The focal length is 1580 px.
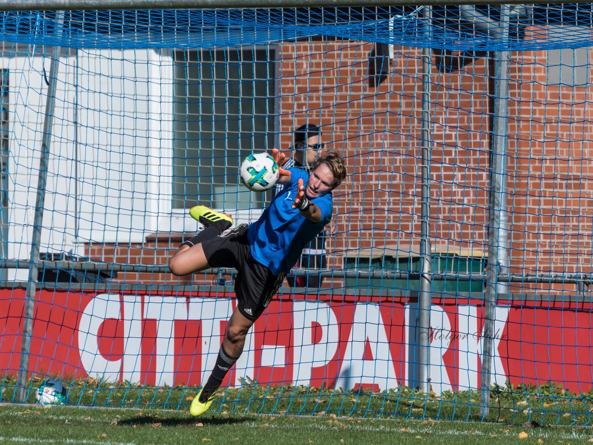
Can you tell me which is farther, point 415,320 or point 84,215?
point 84,215

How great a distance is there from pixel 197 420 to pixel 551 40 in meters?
4.90

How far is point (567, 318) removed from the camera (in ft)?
47.0

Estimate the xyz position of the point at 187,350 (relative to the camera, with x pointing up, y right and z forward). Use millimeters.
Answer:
(-1238, -1059, 15288)

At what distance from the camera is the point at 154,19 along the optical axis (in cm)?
1467

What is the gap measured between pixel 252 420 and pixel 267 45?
718cm

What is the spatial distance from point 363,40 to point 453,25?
1521 mm

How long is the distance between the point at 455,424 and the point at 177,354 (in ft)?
12.4

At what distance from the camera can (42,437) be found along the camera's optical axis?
10452 mm

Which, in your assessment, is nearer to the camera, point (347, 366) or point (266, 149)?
point (347, 366)

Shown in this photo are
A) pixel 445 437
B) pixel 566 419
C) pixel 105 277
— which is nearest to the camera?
pixel 445 437

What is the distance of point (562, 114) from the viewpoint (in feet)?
62.1

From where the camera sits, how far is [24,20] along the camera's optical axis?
14646 mm

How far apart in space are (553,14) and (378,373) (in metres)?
4.11

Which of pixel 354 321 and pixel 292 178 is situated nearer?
pixel 292 178

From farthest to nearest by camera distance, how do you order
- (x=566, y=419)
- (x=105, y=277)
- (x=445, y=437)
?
1. (x=105, y=277)
2. (x=566, y=419)
3. (x=445, y=437)

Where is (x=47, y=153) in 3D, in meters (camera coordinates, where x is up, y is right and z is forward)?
(0.62, -2.26, 14.33)

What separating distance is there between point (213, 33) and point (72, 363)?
11.5 feet

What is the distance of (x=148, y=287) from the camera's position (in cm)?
1552

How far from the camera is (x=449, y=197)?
18.8 meters

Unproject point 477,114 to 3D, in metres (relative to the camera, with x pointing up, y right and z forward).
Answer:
(1.30, 2.18, 19.02)

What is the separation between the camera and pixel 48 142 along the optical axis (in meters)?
14.5

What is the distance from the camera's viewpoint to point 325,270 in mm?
15391
